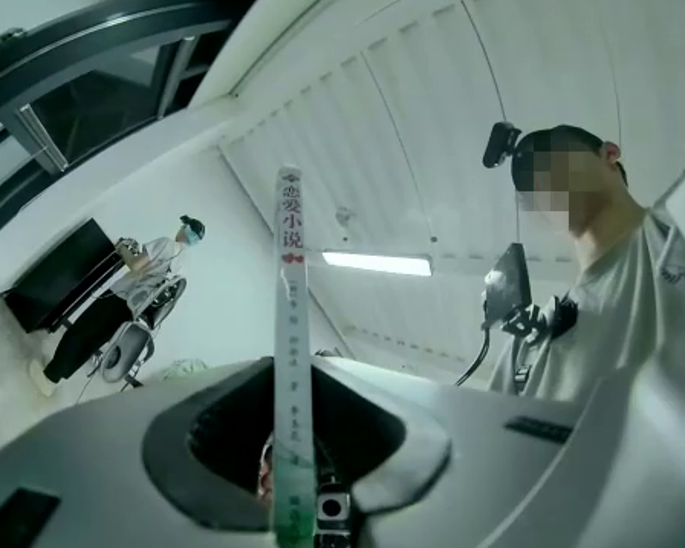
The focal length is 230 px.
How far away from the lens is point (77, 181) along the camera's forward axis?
68.9 cm

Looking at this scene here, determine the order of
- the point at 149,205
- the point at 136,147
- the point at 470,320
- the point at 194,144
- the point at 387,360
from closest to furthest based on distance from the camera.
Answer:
the point at 136,147 → the point at 194,144 → the point at 149,205 → the point at 470,320 → the point at 387,360

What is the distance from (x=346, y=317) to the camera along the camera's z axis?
3873mm

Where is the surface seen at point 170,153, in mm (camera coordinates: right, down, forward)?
(-1172, -838, 1161)

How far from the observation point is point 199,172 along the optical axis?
2.028 m

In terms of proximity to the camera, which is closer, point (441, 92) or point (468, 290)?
point (441, 92)

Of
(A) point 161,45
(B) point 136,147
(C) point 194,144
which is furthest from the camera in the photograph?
(C) point 194,144

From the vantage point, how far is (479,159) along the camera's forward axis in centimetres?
131.4

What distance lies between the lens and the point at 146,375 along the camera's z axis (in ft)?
5.961

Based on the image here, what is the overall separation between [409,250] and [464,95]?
1.323 m

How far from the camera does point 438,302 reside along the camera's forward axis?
2472 mm

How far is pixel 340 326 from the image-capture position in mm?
3943

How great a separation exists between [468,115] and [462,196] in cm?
55.3

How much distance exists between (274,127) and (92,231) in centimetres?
181.2

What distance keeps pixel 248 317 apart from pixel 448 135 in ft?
9.209

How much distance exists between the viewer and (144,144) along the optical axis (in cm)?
95.3

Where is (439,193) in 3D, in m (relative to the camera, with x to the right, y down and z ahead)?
(0.728, -0.564, 1.618)

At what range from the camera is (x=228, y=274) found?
2.490 metres

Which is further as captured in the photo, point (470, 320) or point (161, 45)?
point (470, 320)

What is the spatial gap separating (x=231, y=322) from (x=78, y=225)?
77.64 inches

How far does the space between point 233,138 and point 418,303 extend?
2.775m

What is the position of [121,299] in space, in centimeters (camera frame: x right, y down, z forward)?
(-133.9, 20.5, 100.7)

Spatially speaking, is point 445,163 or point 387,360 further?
point 387,360
